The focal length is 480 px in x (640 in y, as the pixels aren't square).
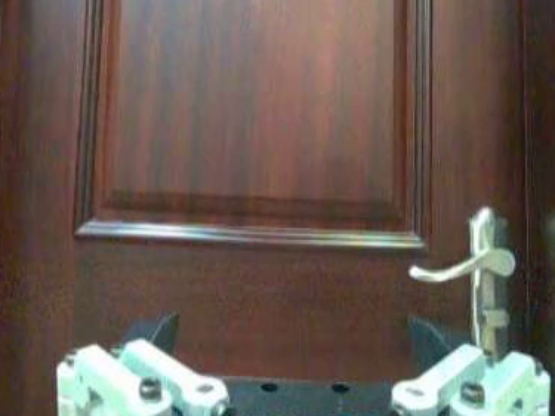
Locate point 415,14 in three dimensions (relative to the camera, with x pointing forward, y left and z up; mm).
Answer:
(609, -177, 187)

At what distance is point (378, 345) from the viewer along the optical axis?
23.60 inches

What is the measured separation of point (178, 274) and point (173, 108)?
15.8 centimetres

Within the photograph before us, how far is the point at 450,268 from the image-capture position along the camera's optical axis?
23.61 inches

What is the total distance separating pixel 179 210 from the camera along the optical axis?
24.06 inches

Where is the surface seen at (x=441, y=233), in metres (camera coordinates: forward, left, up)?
(0.601, -0.203, -0.022)

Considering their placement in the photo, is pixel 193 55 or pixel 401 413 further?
pixel 193 55

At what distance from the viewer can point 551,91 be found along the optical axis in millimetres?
543

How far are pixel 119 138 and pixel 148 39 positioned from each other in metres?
0.104

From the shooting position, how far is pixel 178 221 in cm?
61.1

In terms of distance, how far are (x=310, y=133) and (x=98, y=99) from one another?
0.276 metres

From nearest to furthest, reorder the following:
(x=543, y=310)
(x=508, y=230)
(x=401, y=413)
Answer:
(x=401, y=413) < (x=543, y=310) < (x=508, y=230)

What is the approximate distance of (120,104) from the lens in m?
0.616

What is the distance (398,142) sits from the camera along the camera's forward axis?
1.988 ft

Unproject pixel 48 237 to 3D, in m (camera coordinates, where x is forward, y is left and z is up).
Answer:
(0.613, 0.292, -0.028)

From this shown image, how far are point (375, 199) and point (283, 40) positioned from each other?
191 mm

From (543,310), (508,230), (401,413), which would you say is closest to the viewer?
(401,413)

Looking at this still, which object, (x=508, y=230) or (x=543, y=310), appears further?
(x=508, y=230)

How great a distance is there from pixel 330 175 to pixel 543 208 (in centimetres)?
24.5

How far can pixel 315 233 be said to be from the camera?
606 mm

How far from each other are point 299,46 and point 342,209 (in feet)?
0.542

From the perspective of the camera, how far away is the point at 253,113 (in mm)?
612
